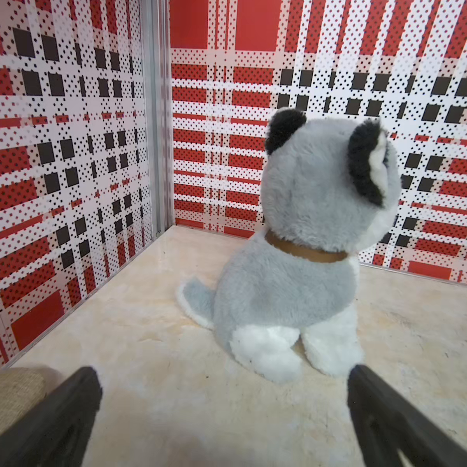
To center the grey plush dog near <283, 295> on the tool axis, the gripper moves 2.1 inches right and 2.4 inches down.
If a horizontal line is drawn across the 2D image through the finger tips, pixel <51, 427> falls below it.
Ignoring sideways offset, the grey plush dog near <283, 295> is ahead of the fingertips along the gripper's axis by 4.6 inches.
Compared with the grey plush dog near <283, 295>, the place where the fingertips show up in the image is lower.
